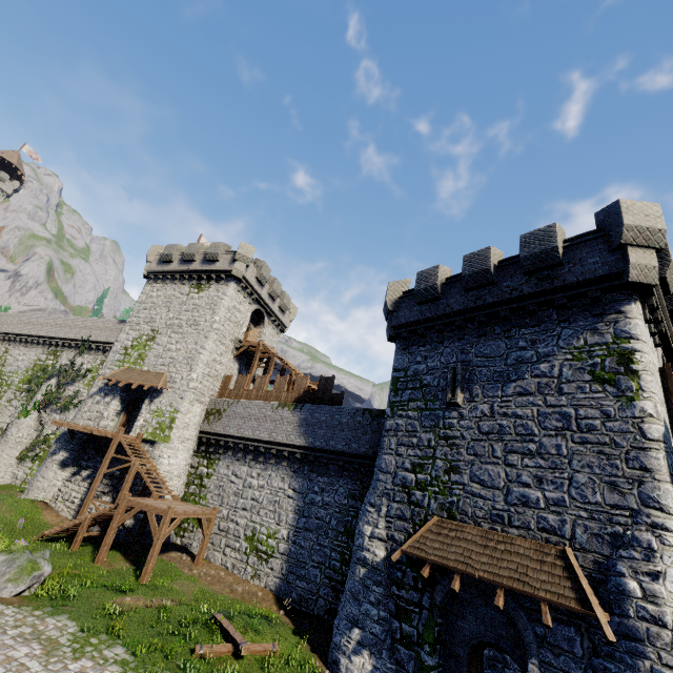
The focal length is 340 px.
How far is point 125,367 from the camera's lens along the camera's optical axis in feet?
89.7

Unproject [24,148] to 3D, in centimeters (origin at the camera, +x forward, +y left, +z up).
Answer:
(7556, 7001, 4215)

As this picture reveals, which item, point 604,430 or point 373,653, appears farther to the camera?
point 373,653

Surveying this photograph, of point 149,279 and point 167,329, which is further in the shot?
point 149,279

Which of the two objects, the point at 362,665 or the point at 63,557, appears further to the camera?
the point at 63,557

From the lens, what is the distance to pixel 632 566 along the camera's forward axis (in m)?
8.48

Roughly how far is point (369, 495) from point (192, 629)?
27.7 feet

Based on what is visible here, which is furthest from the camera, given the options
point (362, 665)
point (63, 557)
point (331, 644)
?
point (63, 557)

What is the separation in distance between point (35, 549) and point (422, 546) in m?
16.6

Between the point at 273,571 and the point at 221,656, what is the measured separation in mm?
6766

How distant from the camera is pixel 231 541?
2031 centimetres

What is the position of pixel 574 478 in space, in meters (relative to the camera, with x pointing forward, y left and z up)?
(10.16, -7.19, -4.30)

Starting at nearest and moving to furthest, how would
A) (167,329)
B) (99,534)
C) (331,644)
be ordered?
(331,644) < (99,534) < (167,329)

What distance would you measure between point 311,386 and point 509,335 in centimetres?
1369

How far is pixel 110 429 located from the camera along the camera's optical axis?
84.5 ft

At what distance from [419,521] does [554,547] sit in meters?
4.63

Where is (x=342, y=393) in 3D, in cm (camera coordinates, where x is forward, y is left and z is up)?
(2120, -36, -361)

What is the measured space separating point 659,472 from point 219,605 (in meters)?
18.1

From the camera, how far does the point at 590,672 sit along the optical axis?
834cm

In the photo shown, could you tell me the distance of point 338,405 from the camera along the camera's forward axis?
69.1 feet

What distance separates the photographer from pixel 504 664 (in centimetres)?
1553

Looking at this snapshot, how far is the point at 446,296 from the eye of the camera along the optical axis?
53.2 ft

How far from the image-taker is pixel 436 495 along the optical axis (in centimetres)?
1292
